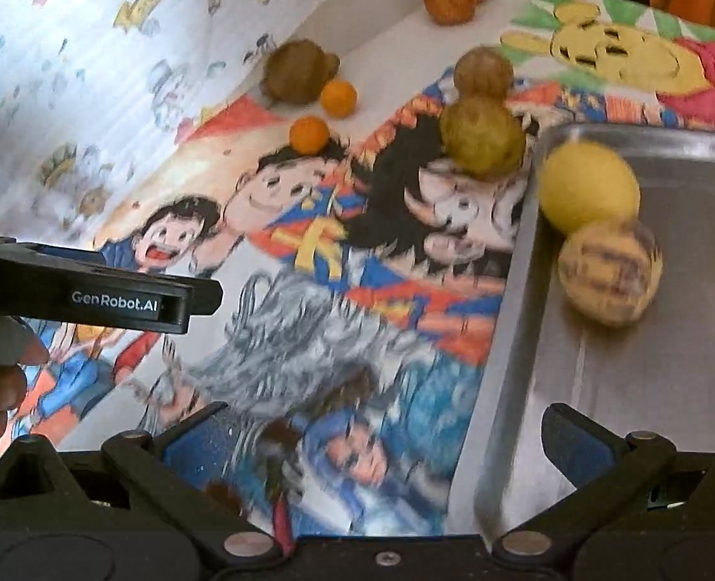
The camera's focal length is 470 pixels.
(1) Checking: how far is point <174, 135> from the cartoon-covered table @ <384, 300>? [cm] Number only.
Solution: 23.4
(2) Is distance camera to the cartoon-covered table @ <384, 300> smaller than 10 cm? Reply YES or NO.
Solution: NO
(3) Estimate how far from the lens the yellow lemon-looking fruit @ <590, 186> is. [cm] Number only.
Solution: 21.9
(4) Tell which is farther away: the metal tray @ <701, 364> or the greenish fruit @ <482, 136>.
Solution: greenish fruit
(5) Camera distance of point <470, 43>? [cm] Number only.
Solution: 43.8
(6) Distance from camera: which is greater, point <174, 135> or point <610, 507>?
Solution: point <174, 135>
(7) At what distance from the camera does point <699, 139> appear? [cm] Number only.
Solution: 25.5
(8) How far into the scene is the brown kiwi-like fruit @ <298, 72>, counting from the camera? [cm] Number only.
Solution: 39.7
